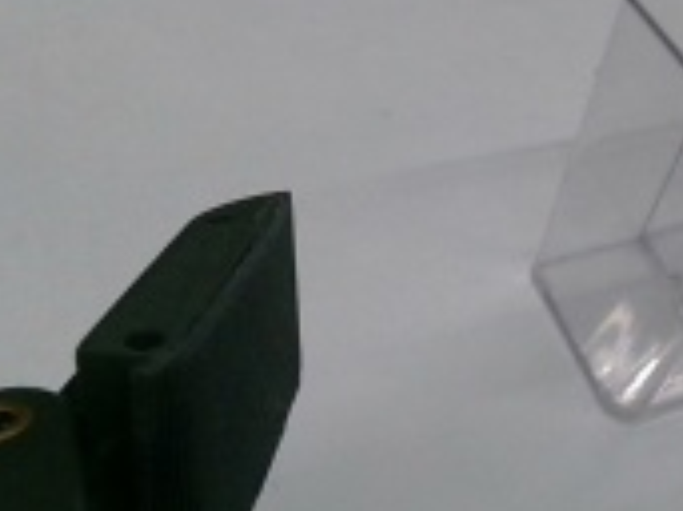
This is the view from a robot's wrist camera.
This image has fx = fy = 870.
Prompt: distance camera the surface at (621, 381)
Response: Estimated at 22.6 cm.

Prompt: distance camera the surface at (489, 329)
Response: Estimated at 24.7 cm.

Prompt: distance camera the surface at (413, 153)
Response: Estimated at 29.1 cm.

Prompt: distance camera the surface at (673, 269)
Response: Estimated at 18.8 cm.

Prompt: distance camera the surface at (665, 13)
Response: Estimated at 19.2 cm.

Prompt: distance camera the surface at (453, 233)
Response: Estimated at 27.0 cm.

